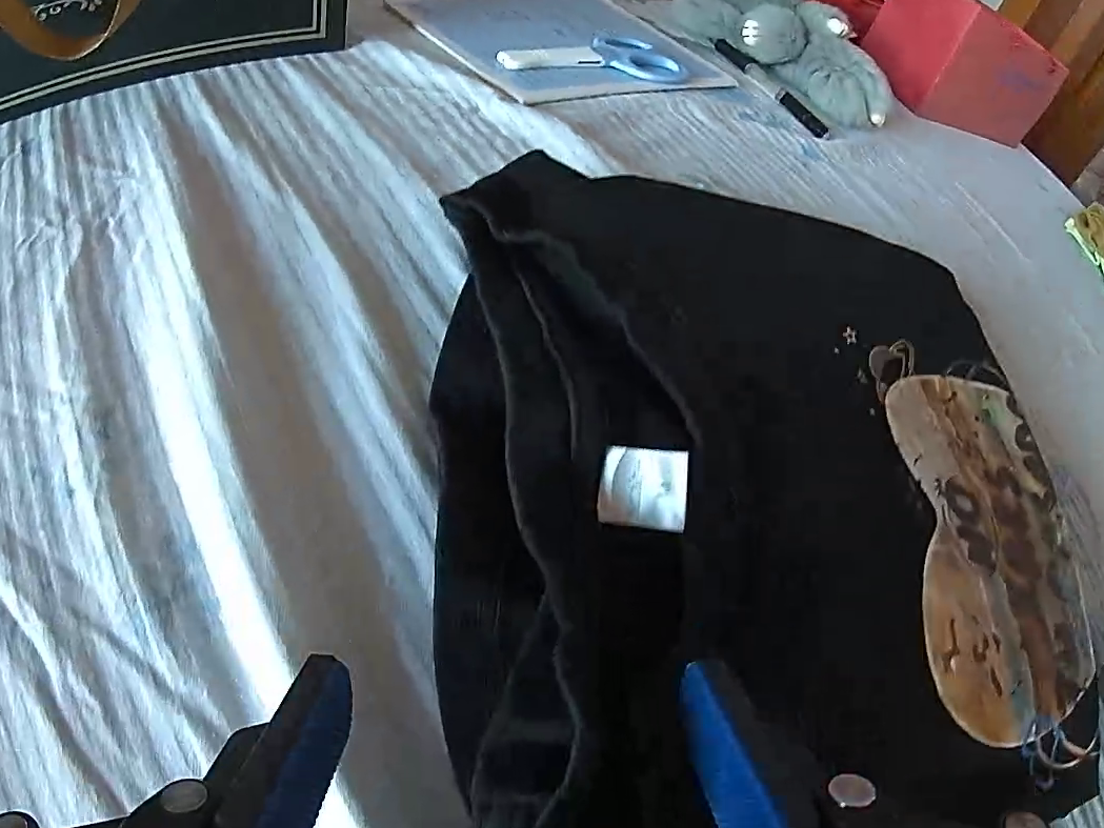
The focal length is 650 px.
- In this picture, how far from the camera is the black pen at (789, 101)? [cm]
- 36.9 cm
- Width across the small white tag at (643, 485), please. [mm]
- 25 mm
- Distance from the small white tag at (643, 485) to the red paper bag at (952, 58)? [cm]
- 60.9 cm
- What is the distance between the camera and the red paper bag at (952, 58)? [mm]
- 400 mm
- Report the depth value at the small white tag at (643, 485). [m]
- 0.177 m
